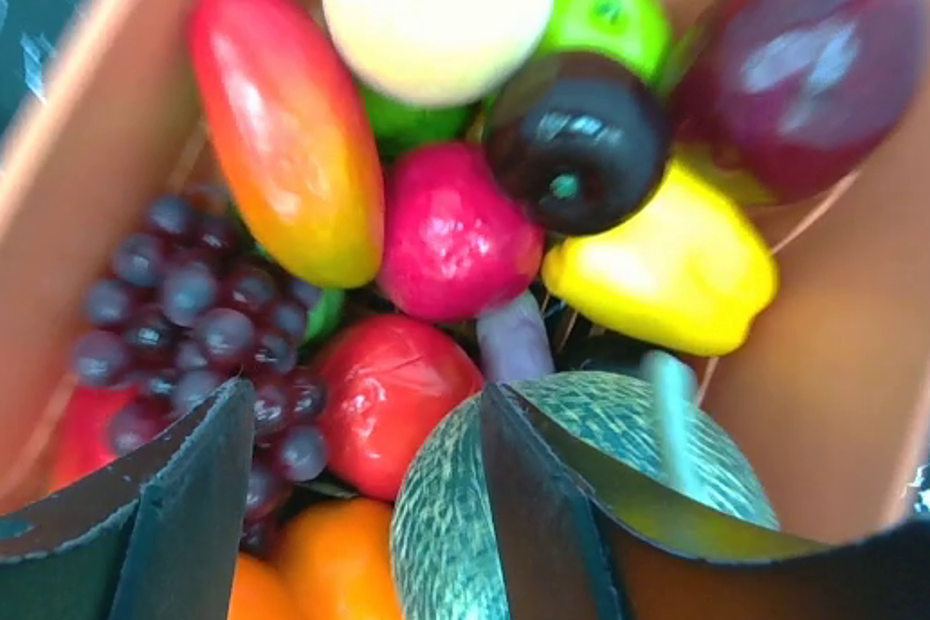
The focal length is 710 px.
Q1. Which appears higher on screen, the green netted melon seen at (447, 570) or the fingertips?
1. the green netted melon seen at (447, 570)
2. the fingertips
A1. 2

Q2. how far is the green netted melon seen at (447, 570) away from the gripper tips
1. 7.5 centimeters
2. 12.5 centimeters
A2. 1

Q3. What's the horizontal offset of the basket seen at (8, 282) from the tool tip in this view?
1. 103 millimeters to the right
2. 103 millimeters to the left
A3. 2

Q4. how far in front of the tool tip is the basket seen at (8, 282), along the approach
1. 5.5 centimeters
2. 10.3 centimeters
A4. 1

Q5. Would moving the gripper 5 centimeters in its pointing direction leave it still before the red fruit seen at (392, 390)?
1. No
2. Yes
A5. 2

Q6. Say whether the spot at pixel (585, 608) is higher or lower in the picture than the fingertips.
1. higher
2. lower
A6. 2

